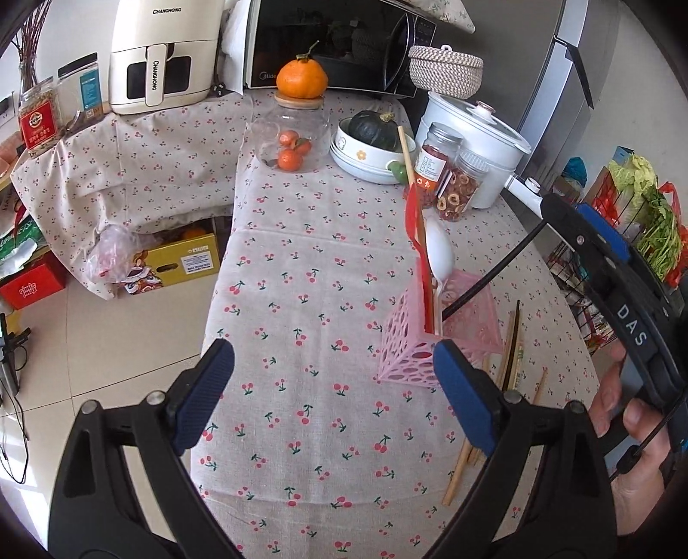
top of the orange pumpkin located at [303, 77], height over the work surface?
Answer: 19.7 cm
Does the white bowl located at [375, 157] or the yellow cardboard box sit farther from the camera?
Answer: the yellow cardboard box
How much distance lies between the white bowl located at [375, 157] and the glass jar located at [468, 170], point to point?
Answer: 15.3 cm
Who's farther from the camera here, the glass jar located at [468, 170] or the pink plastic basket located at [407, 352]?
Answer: the glass jar
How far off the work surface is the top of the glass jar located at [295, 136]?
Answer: 11.8 cm
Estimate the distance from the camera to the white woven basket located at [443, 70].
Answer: 37.2 cm
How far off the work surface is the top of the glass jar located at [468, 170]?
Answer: 11.6 cm
